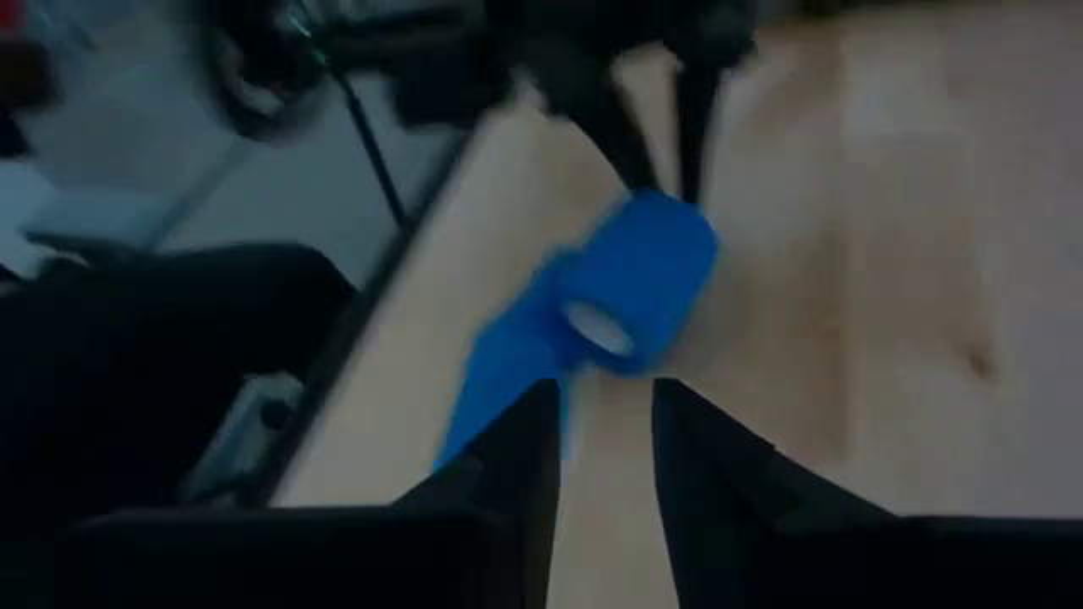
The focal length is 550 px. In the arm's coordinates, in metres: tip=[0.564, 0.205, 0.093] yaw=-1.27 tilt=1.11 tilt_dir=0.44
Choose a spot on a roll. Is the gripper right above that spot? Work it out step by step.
Roll: pixel (635, 278)
Spot straight below the gripper: (654, 543)
Offset right in the image ≈ 0.009 m, ignoring height (the point only appears left of the landing spot because of the viewpoint)
Offset up in the image ≈ 0.074 m
Image right, in the arm's axes = (cos(yaw), sin(yaw)) = (cos(-1.27), sin(-1.27)) = (0.296, -0.955)
Image up, in the arm's axes = (-sin(yaw), cos(yaw)) = (0.955, 0.296)
Move = offset right × image right + offset up × image up = 0.009 × (0.296, -0.955) + 0.074 × (0.955, 0.296) = (0.073, 0.013) m
Goal = tip + move = (0.564, 0.205) + (0.073, 0.013) = (0.637, 0.218) m
Length of the move = √(0.073² + 0.013²) = 0.074 m
Lined up (within 0.02 m)? 0.074 ≥ 0.02, so no
